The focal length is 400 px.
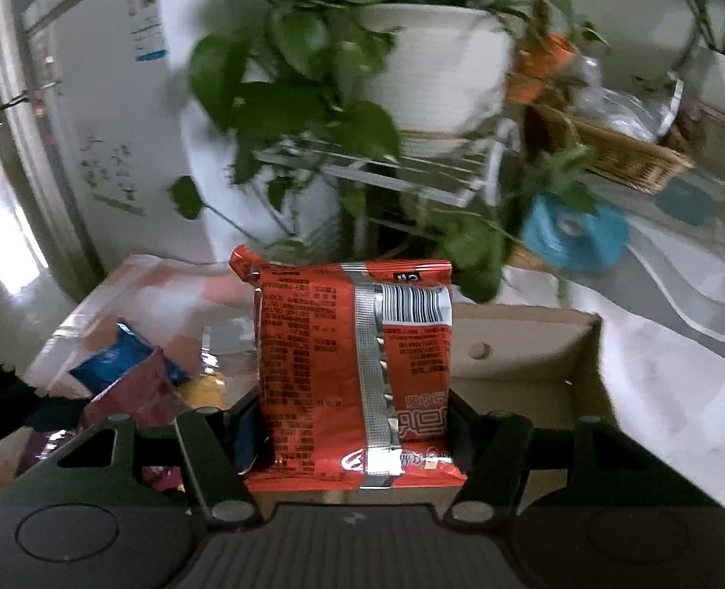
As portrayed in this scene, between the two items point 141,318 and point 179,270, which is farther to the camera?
point 179,270

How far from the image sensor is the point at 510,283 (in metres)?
0.437

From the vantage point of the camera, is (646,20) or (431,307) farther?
(646,20)

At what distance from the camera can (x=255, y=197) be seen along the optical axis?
519 mm

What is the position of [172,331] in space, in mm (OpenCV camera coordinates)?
(-210, 41, 414)

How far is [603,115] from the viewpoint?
34.4cm

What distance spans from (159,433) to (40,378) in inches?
16.93

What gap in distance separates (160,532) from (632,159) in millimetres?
463

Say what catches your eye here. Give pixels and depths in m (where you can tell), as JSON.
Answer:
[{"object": "wire rack", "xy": [393, 166]}, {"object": "orange snack pack", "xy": [355, 373], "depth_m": 0.122}]

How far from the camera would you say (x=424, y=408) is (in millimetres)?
121

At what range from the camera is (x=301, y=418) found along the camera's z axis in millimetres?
114

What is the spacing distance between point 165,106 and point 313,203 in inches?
12.05

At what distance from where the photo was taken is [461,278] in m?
0.381

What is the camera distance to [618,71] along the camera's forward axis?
47.9cm

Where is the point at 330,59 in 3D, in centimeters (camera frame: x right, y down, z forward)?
(-2.4, -18.5, 28.0)

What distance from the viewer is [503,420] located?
92 millimetres

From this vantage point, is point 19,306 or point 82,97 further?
point 19,306

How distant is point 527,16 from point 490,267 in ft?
0.837
